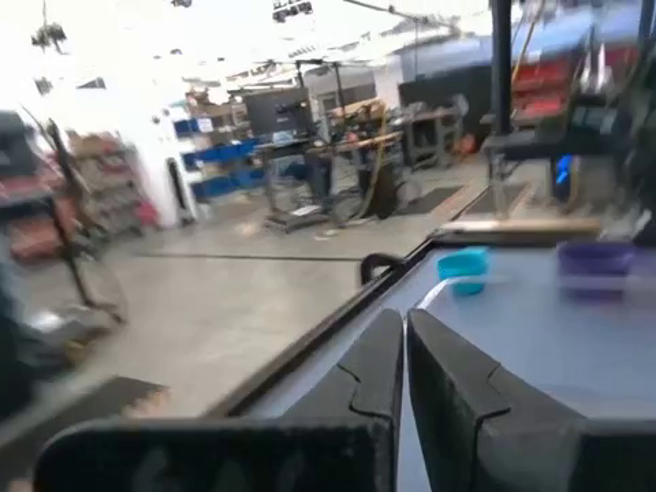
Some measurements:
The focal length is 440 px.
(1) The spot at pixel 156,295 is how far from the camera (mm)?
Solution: Around 3688 mm.
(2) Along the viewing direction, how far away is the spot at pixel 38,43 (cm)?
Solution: Roughly 485.9 cm.
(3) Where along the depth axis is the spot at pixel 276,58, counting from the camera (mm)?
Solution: Somewhere near 5510 mm.
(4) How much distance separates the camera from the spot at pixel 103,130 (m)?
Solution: The camera is 5.491 m from the spot at pixel 103,130.
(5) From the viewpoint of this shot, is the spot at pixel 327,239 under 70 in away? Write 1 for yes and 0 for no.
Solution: 0
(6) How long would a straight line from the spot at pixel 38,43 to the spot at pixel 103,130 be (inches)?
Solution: About 40.7 in, straight-line.
